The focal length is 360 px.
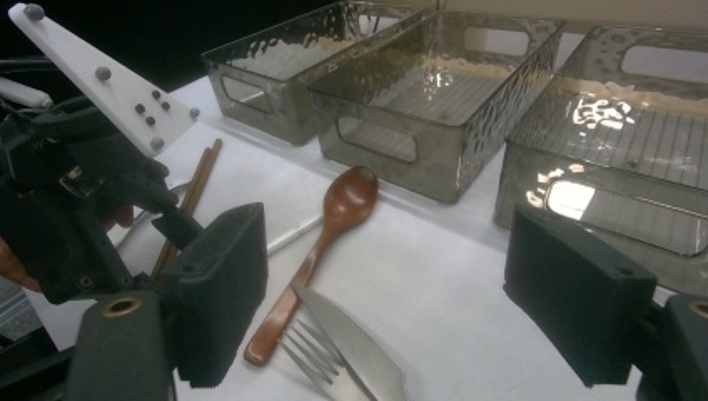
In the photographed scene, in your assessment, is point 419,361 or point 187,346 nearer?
point 187,346

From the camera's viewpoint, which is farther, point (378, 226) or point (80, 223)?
point (378, 226)

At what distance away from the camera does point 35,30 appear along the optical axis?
0.501 ft

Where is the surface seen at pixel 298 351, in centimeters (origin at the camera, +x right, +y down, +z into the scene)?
(-3.4, 9.3, 22.4)

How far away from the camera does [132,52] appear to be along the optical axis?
0.56 meters

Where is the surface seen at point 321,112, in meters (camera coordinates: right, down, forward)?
(-0.029, -0.081, 0.334)

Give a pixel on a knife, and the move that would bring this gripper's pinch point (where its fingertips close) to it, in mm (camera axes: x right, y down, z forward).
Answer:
[351, 343], offset (-10, 78, 102)

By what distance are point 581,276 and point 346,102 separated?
0.837ft

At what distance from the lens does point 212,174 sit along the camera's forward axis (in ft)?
1.24

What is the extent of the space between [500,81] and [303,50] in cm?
28.2

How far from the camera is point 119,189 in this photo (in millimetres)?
222

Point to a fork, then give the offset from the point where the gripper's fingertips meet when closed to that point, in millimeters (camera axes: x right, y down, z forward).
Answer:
[313, 358], offset (-33, 89, 106)

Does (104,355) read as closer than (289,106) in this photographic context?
Yes

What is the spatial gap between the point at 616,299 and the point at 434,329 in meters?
0.17

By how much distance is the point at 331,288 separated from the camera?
0.26 meters

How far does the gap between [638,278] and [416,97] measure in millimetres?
414

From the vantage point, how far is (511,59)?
450 mm

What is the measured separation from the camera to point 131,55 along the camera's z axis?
56.2 cm

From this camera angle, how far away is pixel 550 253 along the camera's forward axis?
3.25 inches
